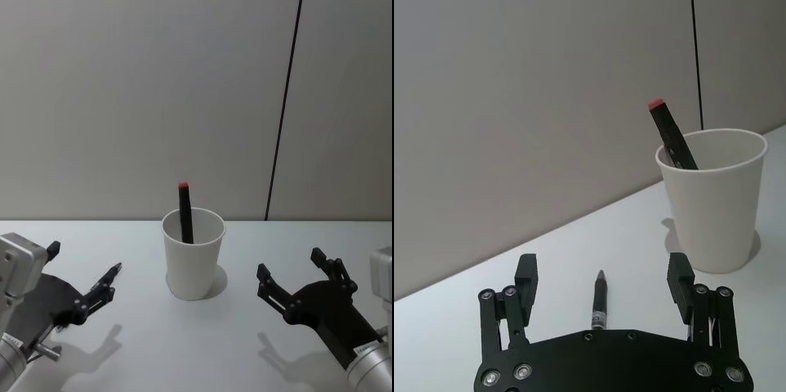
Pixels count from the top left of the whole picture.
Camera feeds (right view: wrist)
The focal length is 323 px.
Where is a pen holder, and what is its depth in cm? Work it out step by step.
Position in the image: (715, 205)
Endpoints: (666, 191), (757, 206)
Apparent size = sqrt((757 - 666)**2 + (206 - 191)**2) = 92 px
Physical size ~ 7.4 cm
Distance from the camera = focal length * physical size / apparent size = 323 * 7.4 / 92 = 26.0 cm
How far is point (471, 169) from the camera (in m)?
0.364
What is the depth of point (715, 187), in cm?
24.3
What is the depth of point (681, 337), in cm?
24.9
